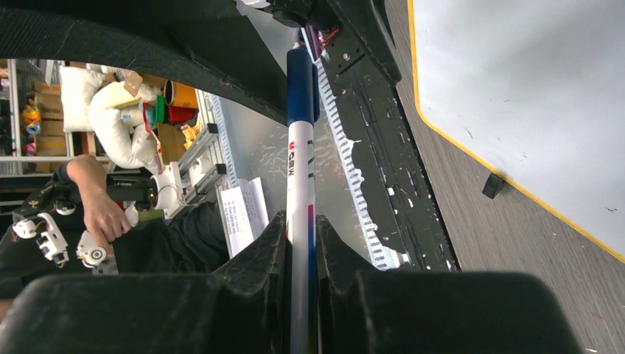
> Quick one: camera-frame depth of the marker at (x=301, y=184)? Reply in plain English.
That's 11.1 centimetres.
